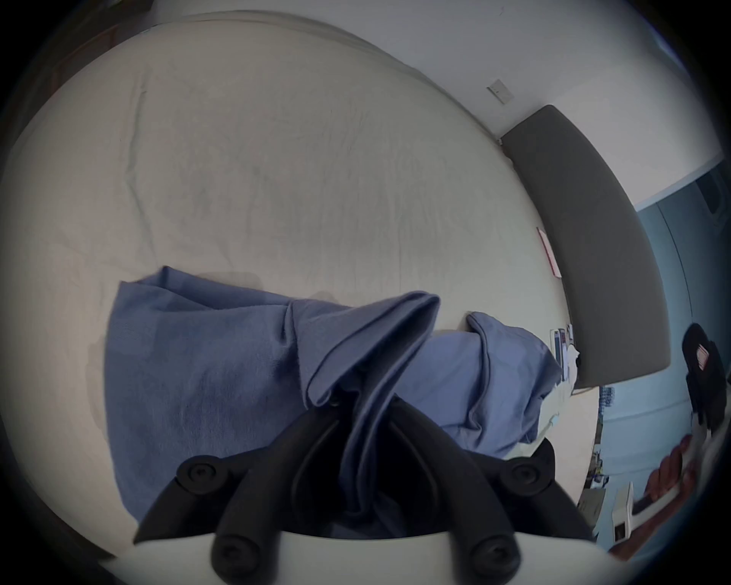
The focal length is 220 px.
**Report the depth value at the spot at pixel column 535, row 161.
A. 1751 mm
B. 806 mm
C. 171 mm
D. 371 mm**
B

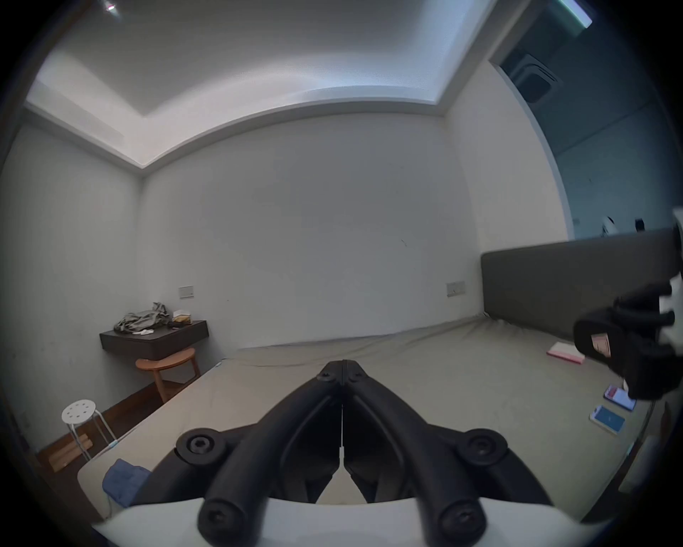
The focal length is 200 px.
**Report the depth value at the spot at pixel column 507, row 178.
A. 1387 mm
B. 959 mm**
B

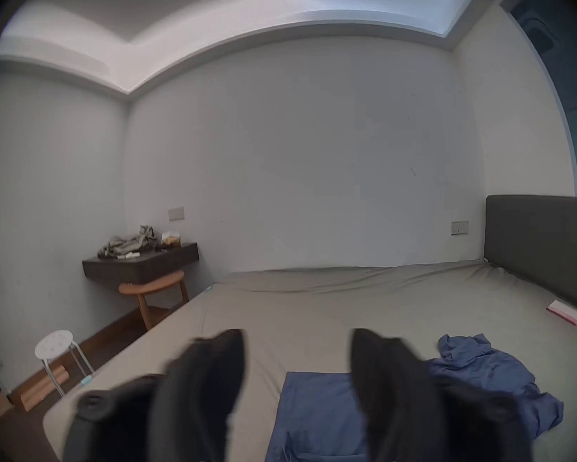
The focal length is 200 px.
**Report the depth value at the spot at pixel column 227, row 257.
A. 3939 mm
B. 896 mm
C. 2405 mm
D. 1468 mm**
D

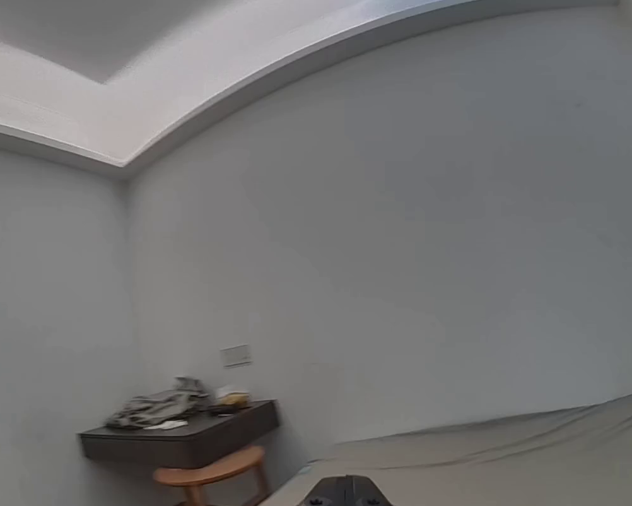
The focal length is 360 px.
**Report the depth value at the spot at pixel column 423, row 465.
A. 1445 mm
B. 993 mm**
B

